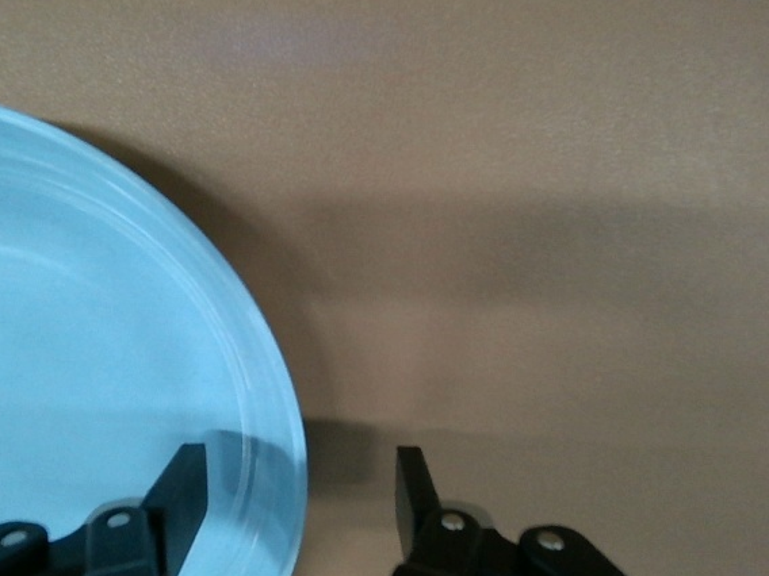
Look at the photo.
* **the blue plate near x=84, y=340 lateral side vs the fingertips:** Left
* **viewer distance to the blue plate:** 15.3 centimetres
